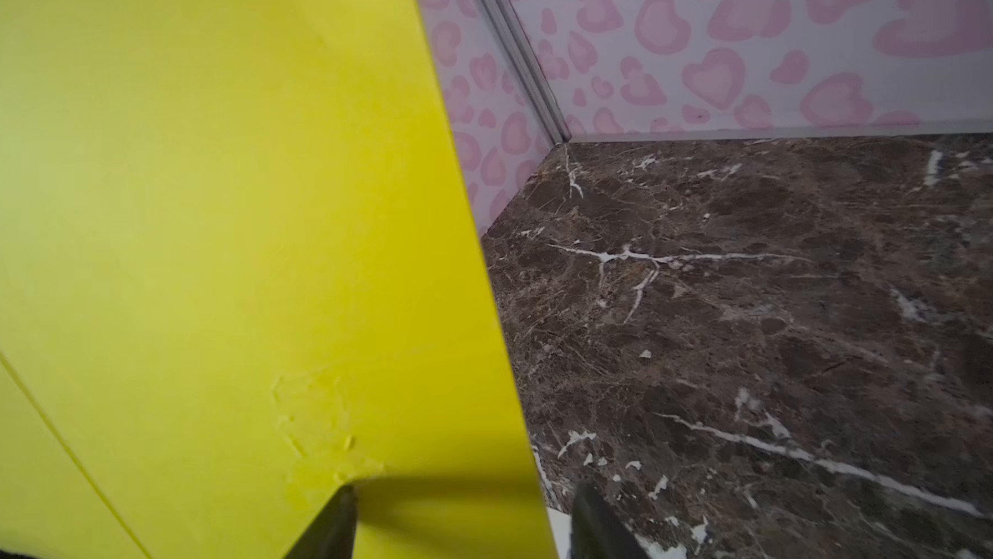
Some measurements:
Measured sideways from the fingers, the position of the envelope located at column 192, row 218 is 0.048 metres to the left.
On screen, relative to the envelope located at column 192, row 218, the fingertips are lower.
